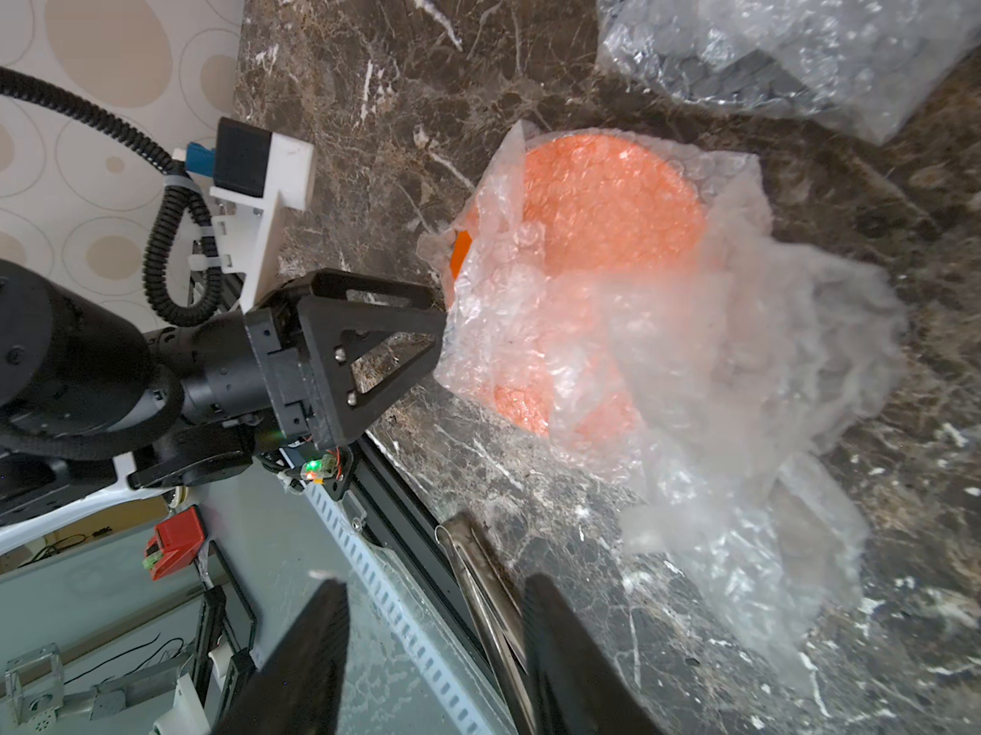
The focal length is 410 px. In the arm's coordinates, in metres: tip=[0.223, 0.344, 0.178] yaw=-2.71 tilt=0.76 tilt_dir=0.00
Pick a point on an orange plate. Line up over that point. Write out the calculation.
Orange plate: pixel (610, 191)
Spot straight below the gripper: (643, 423)
Gap right in the image ~ -0.016 m
Gap up in the image ~ 0.109 m
Image right, in the arm's axes = (cos(yaw), sin(yaw)) = (cos(-2.71), sin(-2.71)) = (-0.908, -0.418)
Image up, in the arm's axes = (-sin(yaw), cos(yaw)) = (0.418, -0.908)
Move = gap right * image right + gap up * image up = -0.016 * (-0.908, -0.418) + 0.109 * (0.418, -0.908) = (0.060, -0.092) m
Target = tip + move = (0.223, 0.344) + (0.060, -0.092) = (0.283, 0.252) m
Distance to move = sqrt(0.060**2 + (-0.092)**2) = 0.110 m
Lined up before the move (within 0.02 m)? 0.110 >= 0.02, so no
